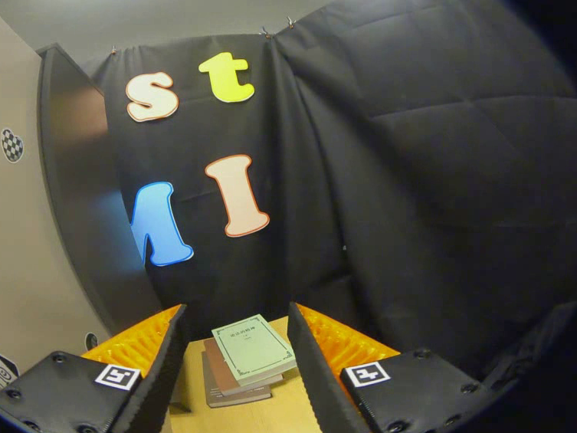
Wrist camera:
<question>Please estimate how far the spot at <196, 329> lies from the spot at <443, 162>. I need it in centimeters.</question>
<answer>99.8 cm</answer>
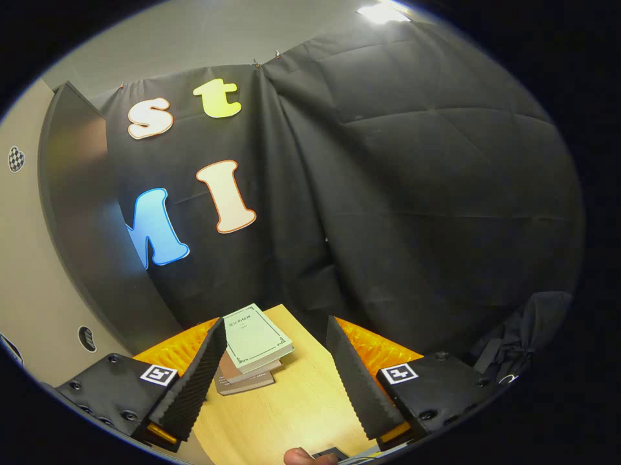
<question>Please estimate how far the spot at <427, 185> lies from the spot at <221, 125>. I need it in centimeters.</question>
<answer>82.4 cm</answer>
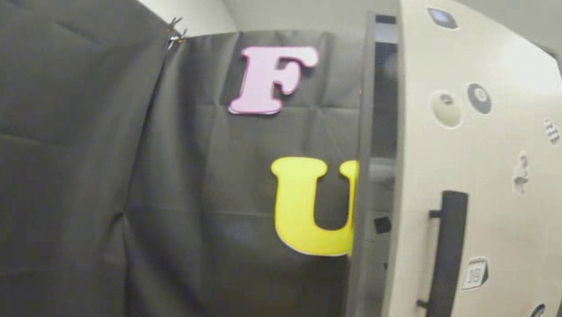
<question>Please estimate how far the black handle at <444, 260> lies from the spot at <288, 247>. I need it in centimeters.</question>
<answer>61.4 cm</answer>
